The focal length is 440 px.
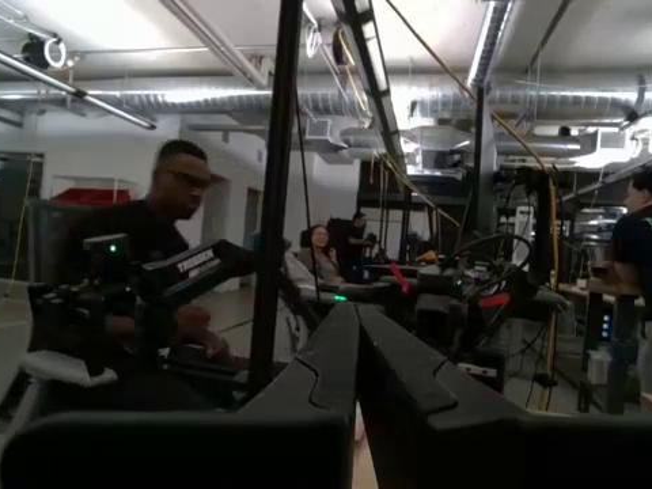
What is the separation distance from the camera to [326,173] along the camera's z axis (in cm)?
459.1

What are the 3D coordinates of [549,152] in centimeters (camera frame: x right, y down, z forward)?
(198.1, -81.4, 397.0)

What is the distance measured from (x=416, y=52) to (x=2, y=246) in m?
4.770

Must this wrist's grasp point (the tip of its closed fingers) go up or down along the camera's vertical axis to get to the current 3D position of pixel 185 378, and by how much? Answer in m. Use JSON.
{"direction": "down", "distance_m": 0.239}

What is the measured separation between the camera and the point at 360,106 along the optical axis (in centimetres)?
391.5

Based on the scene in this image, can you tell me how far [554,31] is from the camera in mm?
3142

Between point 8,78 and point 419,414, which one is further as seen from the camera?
point 8,78

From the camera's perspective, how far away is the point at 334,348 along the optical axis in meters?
0.081

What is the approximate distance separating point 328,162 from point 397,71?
4.171 feet

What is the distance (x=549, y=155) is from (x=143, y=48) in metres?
3.756

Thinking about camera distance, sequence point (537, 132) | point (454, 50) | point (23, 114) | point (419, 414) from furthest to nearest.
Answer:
point (23, 114)
point (537, 132)
point (454, 50)
point (419, 414)

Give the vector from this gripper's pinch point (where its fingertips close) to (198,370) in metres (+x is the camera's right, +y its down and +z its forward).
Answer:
(-0.255, 0.226, 0.741)

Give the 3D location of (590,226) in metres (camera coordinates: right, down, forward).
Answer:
(2.498, -0.173, 4.235)

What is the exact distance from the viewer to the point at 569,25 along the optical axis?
3081 millimetres

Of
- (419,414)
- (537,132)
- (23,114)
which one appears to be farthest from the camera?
(23,114)

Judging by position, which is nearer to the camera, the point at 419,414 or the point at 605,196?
the point at 419,414

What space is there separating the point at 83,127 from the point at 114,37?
152.6cm

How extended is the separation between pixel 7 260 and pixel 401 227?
4.343 metres

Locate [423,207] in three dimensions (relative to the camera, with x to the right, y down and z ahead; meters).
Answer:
(0.981, -0.378, 4.517)

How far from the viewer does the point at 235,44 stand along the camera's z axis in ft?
11.783

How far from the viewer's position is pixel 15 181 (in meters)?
4.803

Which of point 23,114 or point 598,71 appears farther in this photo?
point 23,114

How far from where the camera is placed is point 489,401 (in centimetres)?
6.3

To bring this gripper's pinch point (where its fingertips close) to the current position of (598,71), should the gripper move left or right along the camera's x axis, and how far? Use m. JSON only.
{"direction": "right", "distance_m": 2.130}

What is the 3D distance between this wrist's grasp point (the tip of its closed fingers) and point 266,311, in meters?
0.648

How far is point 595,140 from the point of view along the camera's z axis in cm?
397.3

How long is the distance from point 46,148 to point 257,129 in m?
2.376
